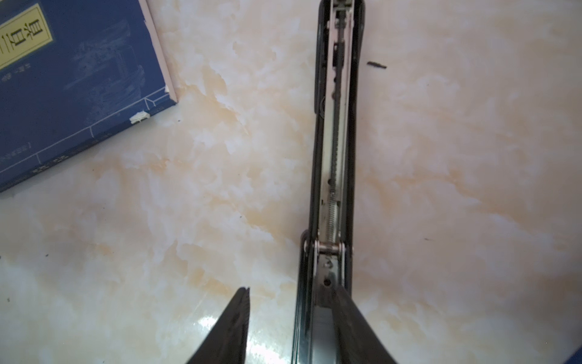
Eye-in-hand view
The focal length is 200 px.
| the dark blue booklet at pixel (79, 88) ↔ the spot at (274, 237) distance | 19 cm |
| viewer distance to the dark blue booklet at pixel (79, 88) | 16 cm |
| the spot at (158, 242) to the spot at (245, 92) dist | 12 cm |
| camera proximity the spot at (107, 36) vs the spot at (367, 248) | the spot at (367, 248) |
